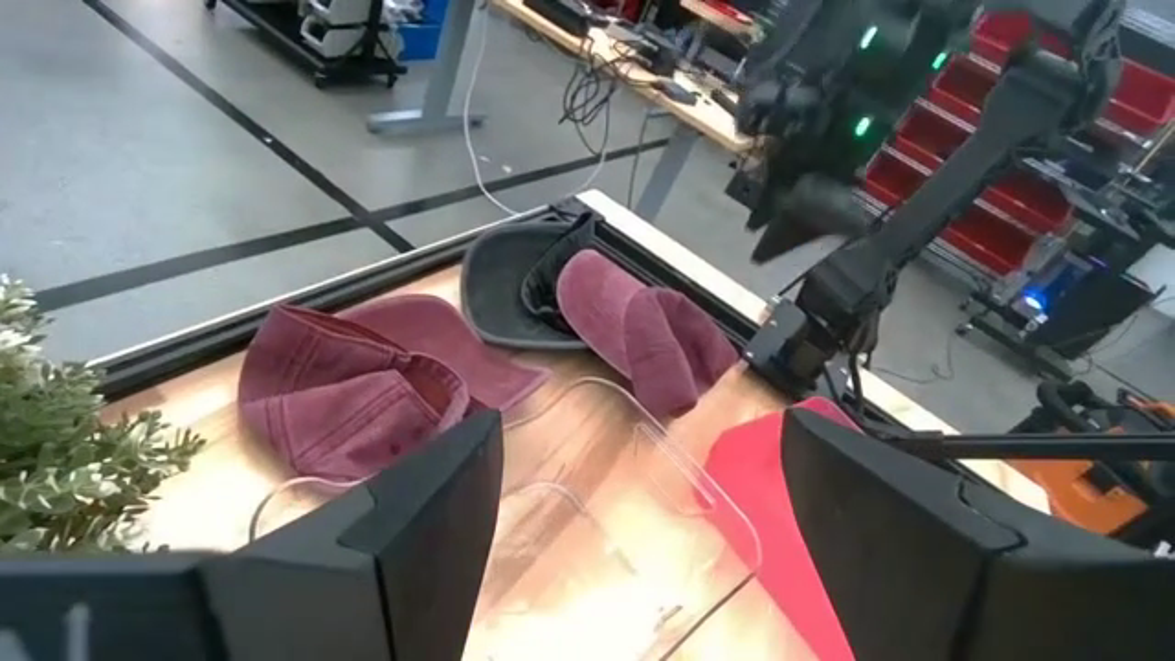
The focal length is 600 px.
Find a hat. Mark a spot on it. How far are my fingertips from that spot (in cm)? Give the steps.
Where the fingertips would meet: pixel (647, 439), depth ≈ 11.0 cm
Hat: pixel (654, 336), depth ≈ 56.6 cm
Ahead = object depth − fingertip depth = 56.6 − 11.0 = 45.6 cm
Right of the fingertips ≈ 4.9 cm
Down from the fingertips ≈ -1.8 cm
Total distance = √(ahead² + right² + down²) = √(45.6² + 4.9² + (-1.8)²) = 45.9 cm
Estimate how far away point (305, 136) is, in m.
2.463
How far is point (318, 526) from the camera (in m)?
0.065
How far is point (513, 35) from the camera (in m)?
4.592
